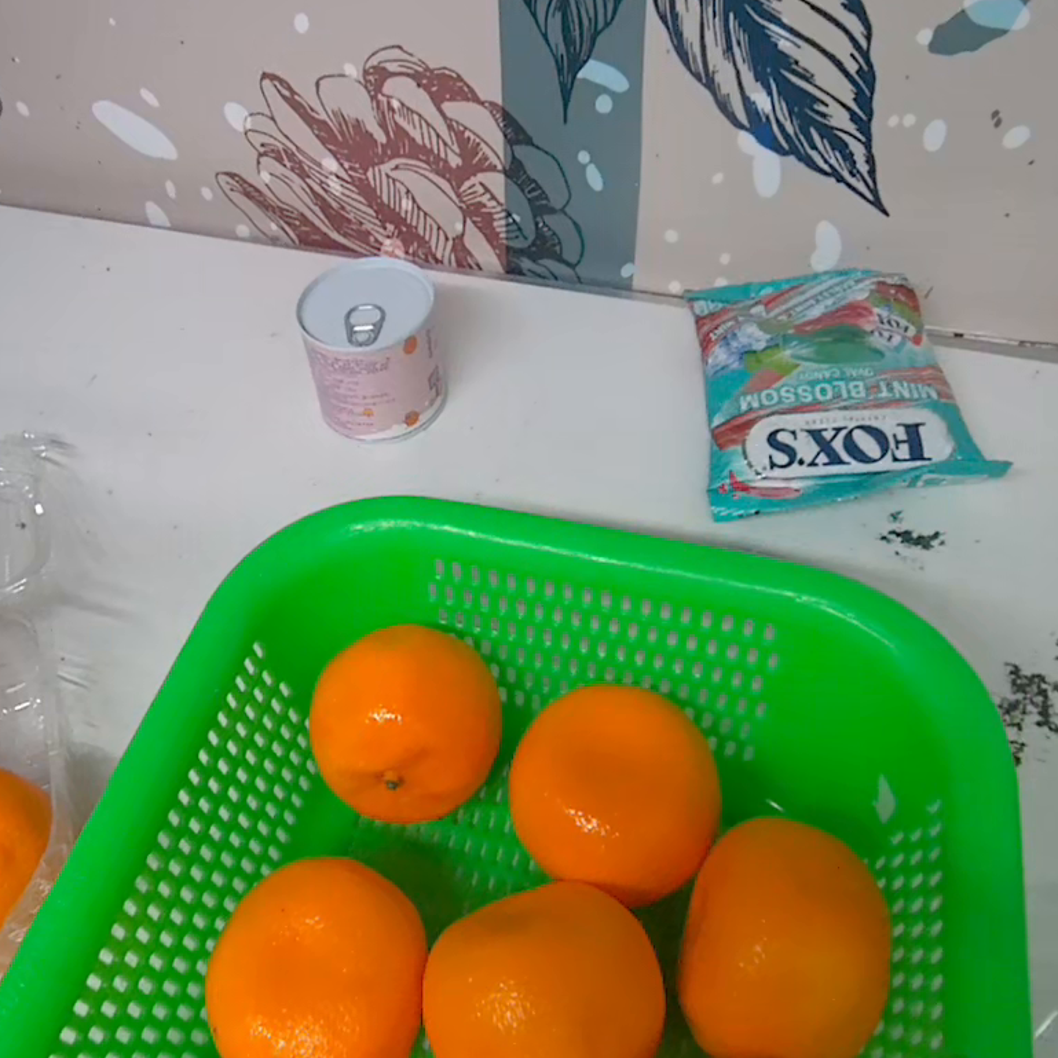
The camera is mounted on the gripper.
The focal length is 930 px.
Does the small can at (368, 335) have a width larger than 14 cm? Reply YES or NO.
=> NO.
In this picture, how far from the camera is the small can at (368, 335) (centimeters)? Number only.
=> 48.1
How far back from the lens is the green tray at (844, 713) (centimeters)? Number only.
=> 32.4
